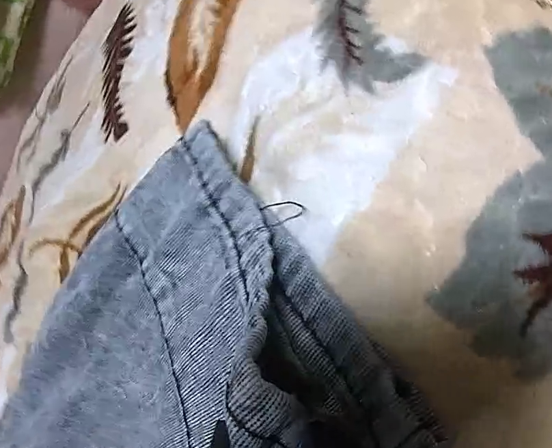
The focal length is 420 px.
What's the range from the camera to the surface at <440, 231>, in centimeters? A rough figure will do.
Approximately 11 cm
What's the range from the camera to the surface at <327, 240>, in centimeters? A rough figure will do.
Approximately 14 cm
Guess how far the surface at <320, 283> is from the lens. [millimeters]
Approximately 129 mm
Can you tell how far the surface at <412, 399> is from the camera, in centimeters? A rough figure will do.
Approximately 10 cm
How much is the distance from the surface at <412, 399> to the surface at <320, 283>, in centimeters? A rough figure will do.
Approximately 5 cm
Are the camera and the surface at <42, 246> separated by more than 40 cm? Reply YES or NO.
NO
